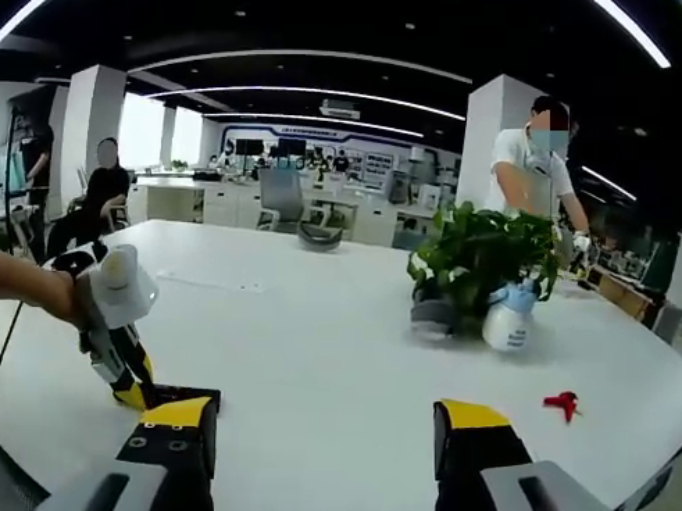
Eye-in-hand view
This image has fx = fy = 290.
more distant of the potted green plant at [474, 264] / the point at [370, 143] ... The point at [370, 143]
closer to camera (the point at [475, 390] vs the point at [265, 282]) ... The point at [475, 390]
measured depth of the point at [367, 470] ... 0.260m
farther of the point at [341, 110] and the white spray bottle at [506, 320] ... The point at [341, 110]
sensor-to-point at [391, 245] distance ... 2.941m
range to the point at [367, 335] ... 0.552m
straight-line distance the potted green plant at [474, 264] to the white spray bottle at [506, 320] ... 0.132m
